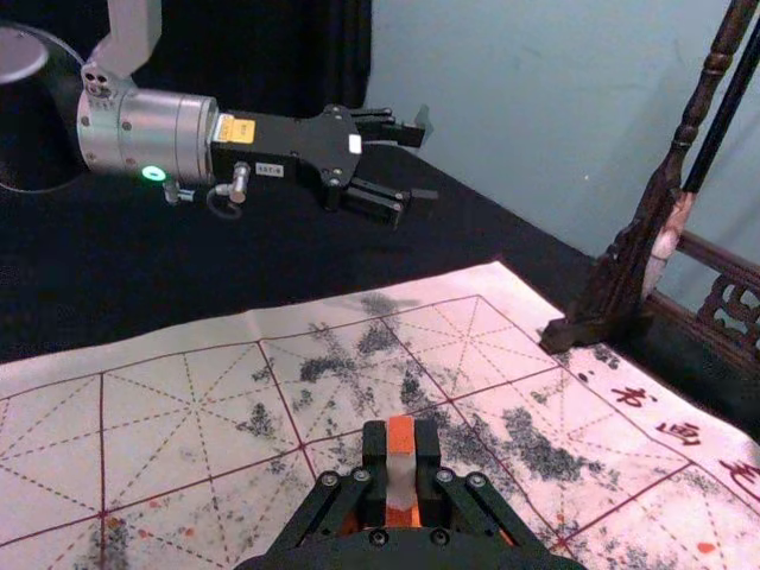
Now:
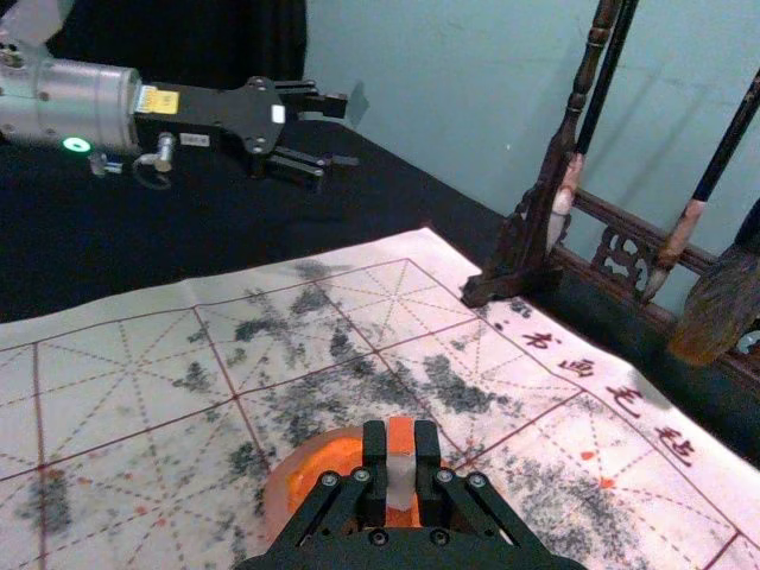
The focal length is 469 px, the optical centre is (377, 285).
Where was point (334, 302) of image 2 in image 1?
[403, 341]
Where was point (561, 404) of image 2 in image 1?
[666, 478]
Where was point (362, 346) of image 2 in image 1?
[435, 393]
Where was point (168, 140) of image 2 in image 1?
[243, 170]
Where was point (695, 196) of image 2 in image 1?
out of view
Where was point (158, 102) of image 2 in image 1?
[235, 131]
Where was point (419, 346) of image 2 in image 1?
[497, 396]
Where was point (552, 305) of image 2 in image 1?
[644, 356]
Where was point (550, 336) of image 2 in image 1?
[643, 392]
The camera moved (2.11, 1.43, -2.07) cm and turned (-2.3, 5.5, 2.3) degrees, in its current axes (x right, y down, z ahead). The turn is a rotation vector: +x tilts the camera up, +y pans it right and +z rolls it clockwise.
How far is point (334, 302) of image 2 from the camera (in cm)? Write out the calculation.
Match in image 1: (403, 341)
Lens distortion: small
Corrected for the turn = (403, 341) rotated by (2.3, -5.5, -2.3) degrees = (360, 322)
Parallax in x = 360 - 334 = 26 px
Pixels from centre = 360 - 377 = -17 px
Depth = (focal length × move right - pixels from centre × move ahead) / parallax = (469 × 2.11 - (-17) × (-2.07)) / 26 = (989.59 - 35.19) / 26 = 954.4 / 26 = 36.7 cm
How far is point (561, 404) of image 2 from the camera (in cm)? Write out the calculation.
Match in image 1: (666, 478)
Lens distortion: small
Corrected for the turn = (666, 478) rotated by (2.3, -5.5, -2.3) degrees = (610, 437)
Parallax in x = 610 - 561 = 49 px
Pixels from centre = 610 - 377 = 233 px
Depth = (focal length × move right - pixels from centre × move ahead) / parallax = (469 × 2.11 - 233 × (-2.07)) / 49 = (989.59 - (-482.31)) / 49 = 1471.9 / 49 = 30.0 cm
